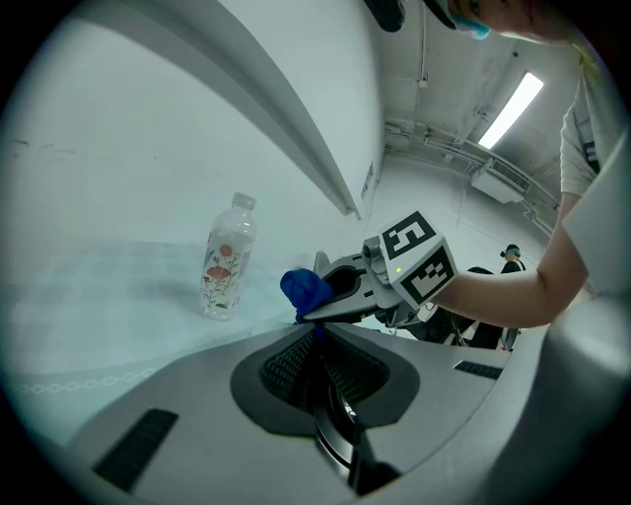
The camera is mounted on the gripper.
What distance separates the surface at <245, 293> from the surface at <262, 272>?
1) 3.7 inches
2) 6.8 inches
2) 6.8 inches
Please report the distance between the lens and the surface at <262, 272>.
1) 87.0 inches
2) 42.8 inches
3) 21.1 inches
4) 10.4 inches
3) 21.1 inches
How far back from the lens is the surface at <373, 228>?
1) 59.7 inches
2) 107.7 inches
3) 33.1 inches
2) 107.7 inches
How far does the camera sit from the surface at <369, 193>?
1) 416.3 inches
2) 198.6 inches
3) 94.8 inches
3) 94.8 inches
